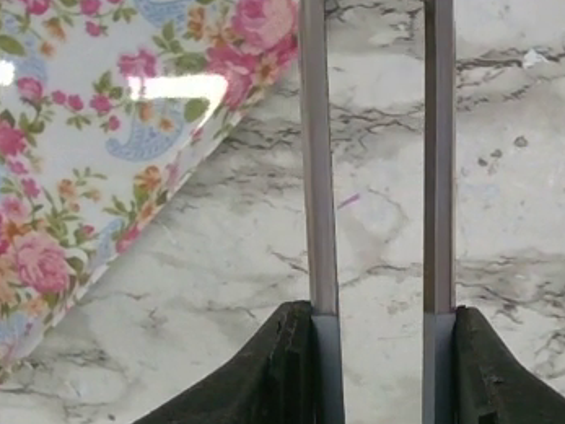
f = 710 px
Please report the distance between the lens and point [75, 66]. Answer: 33.2 centimeters
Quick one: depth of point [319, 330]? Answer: 12.5 centimeters
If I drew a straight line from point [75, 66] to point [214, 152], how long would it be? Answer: 6.9 centimeters
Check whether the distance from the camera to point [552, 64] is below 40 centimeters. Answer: yes
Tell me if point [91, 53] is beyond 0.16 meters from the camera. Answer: yes
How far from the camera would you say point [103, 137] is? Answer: 34.5 centimeters
